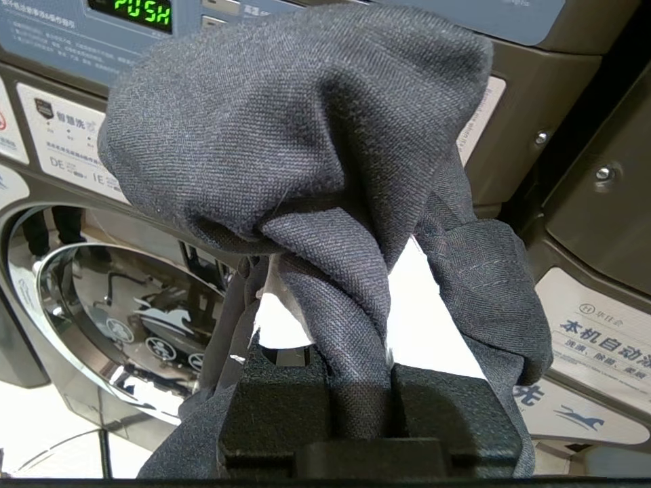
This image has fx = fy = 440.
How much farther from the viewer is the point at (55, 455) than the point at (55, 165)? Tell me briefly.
Looks like 576 mm.
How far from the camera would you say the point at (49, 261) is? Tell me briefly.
Looks like 601 mm.
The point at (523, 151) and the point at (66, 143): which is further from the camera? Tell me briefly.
It would be the point at (66, 143).
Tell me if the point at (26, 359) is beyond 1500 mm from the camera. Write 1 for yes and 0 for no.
0
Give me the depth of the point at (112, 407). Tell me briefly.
Maybe 930 mm.
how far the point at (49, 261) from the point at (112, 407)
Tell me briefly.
Approximately 474 mm.
